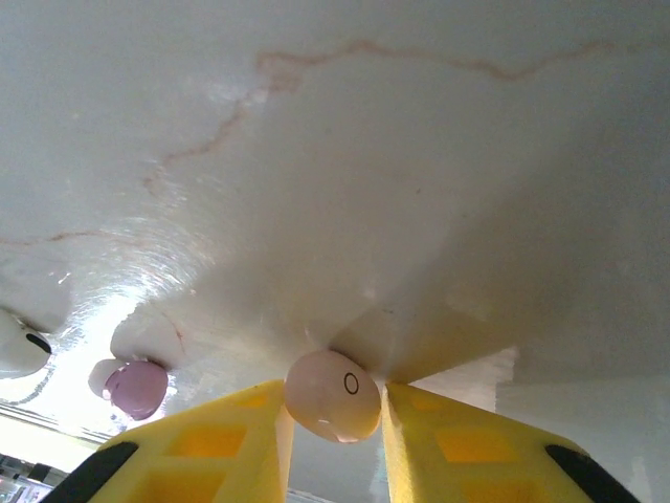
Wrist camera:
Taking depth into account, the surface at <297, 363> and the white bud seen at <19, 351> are 90 mm apart.
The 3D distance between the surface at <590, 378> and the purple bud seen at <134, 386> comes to 108 mm.
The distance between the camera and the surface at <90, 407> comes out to 205 mm.
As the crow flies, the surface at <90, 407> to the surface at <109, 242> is 176 mm.
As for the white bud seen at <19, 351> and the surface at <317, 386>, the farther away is the white bud seen at <19, 351>.
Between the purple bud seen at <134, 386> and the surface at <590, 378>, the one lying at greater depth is the purple bud seen at <134, 386>.
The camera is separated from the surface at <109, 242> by 72 mm.
